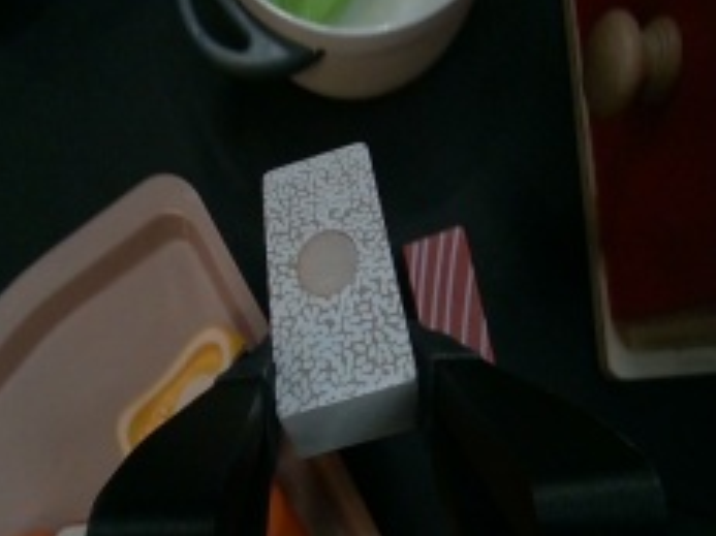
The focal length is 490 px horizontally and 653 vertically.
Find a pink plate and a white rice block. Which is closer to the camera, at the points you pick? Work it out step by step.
Pink plate: at (100, 410), depth ≈ 20.0 cm
White rice block: at (339, 305), depth ≈ 12.6 cm
Comparison: 12.6 < 20.0
Closer to the camera: white rice block
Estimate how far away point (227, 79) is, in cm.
21.7
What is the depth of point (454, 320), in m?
0.19
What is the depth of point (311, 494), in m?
0.19
